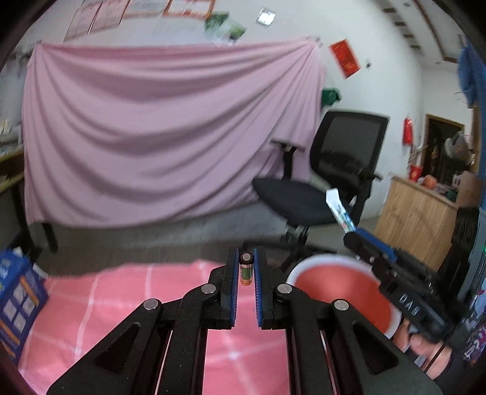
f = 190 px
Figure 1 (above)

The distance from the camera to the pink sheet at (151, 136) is 785 millimetres.
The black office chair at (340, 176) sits 913 millimetres from the camera.
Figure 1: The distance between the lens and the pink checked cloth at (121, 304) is 212 millimetres.
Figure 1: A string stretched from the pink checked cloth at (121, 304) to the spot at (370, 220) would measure 2443 millimetres.
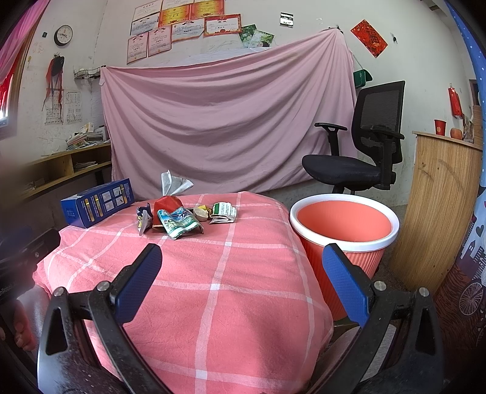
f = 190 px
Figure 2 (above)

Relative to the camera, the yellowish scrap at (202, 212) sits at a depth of 392 millimetres.
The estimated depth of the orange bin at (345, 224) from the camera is 496 millimetres.
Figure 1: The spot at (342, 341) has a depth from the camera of 44 millimetres.
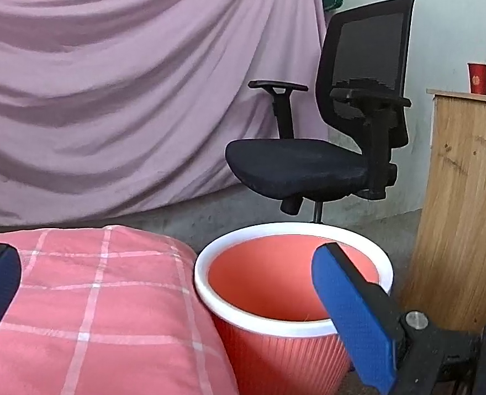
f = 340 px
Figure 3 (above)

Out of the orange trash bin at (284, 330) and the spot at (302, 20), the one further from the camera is the spot at (302, 20).
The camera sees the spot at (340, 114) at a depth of 1175 millimetres.
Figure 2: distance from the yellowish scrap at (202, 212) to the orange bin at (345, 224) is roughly 416 millimetres
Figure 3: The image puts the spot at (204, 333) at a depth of 324 millimetres.
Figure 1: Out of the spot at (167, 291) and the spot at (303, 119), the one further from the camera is the spot at (303, 119).
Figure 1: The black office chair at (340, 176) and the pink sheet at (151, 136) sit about 997 millimetres from each other.
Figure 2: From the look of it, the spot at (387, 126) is 687 millimetres from the camera.
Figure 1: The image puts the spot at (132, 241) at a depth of 1024 millimetres.
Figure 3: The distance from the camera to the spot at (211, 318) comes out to 387 millimetres.
